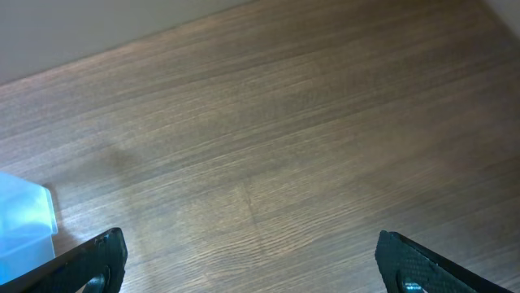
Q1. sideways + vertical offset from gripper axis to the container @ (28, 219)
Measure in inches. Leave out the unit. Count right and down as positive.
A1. -10.8, 5.4

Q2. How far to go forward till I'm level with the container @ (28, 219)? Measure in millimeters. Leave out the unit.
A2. 172

